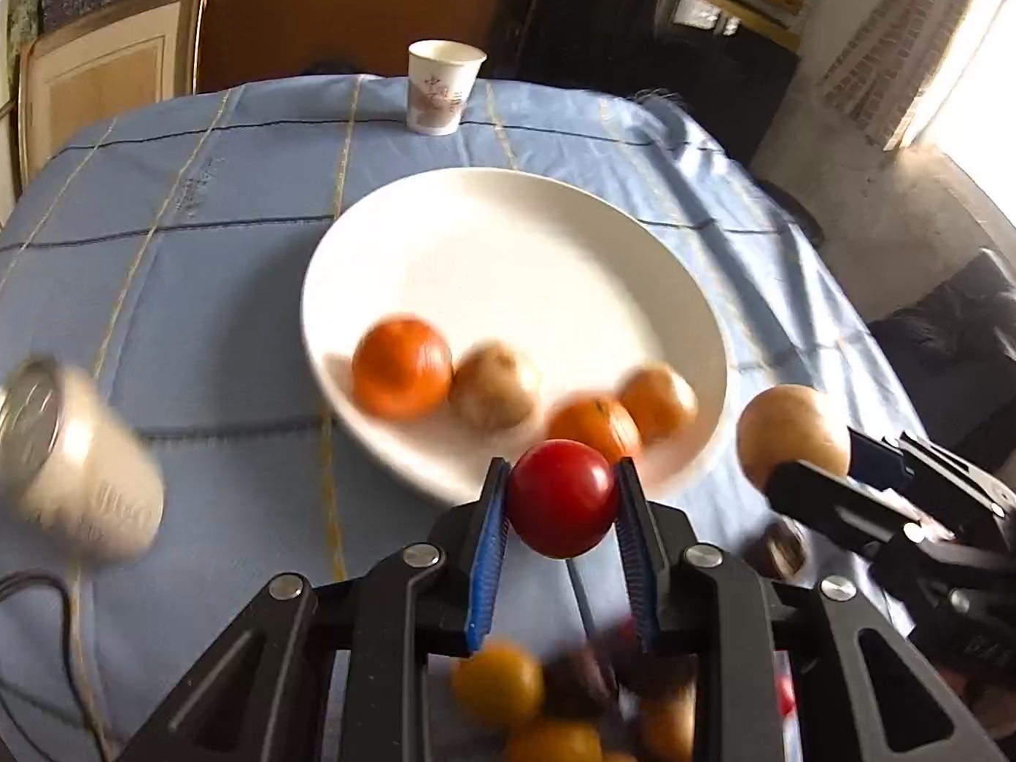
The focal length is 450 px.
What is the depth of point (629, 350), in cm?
29.0
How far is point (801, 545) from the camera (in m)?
0.225
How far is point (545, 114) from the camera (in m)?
0.475
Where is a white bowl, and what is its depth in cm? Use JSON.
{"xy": [528, 261], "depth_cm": 30.7}
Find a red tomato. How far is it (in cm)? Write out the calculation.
Location: (560, 491)
Endpoints: (506, 499), (616, 499)
Size in pixels = 616 - 506 = 110 px
Real size: about 2.7 cm
Depth = focal length * real size / size in pixels = 450 * 2.7 / 110 = 11.0 cm
